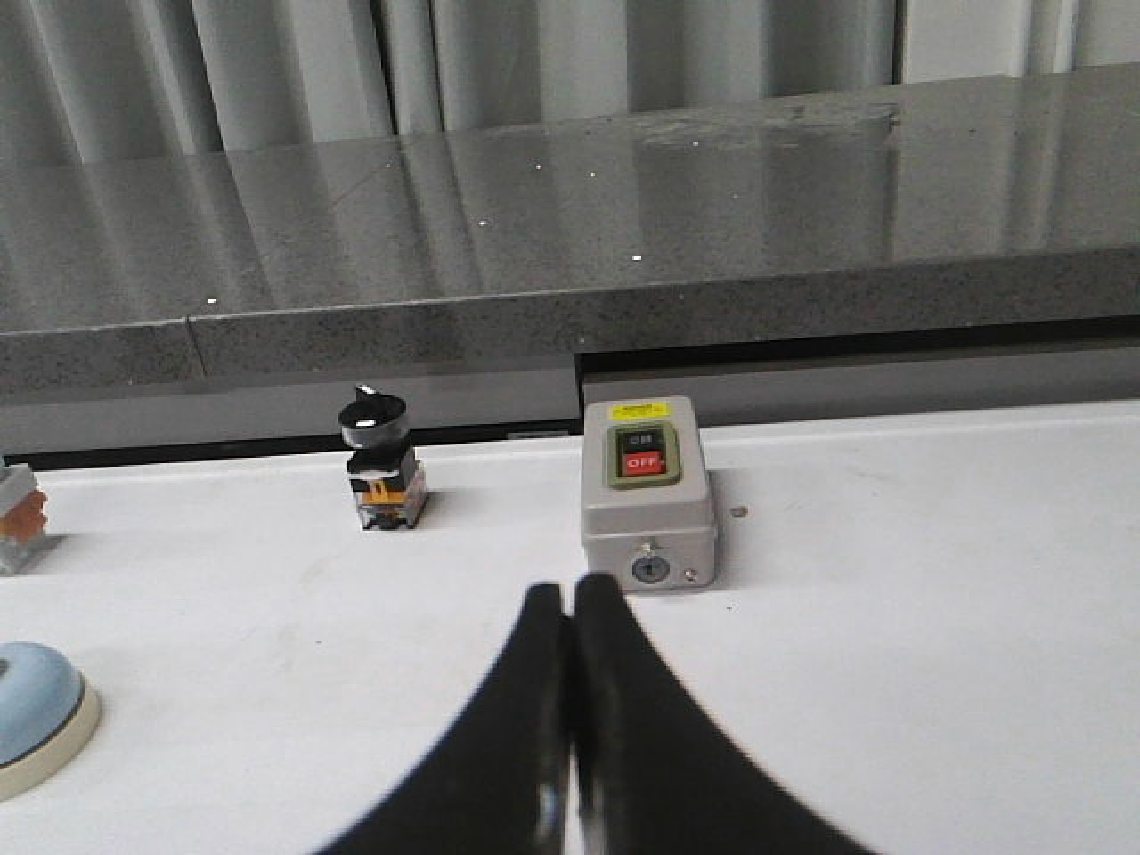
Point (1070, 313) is 6.0 centimetres above the table.
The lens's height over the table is 25.8 centimetres.
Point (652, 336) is 6.5 centimetres above the table.
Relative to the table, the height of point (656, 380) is 2.9 centimetres.
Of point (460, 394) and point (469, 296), point (469, 296) is higher.
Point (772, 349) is 4.1 centimetres above the table.
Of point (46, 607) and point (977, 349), point (977, 349) is higher.
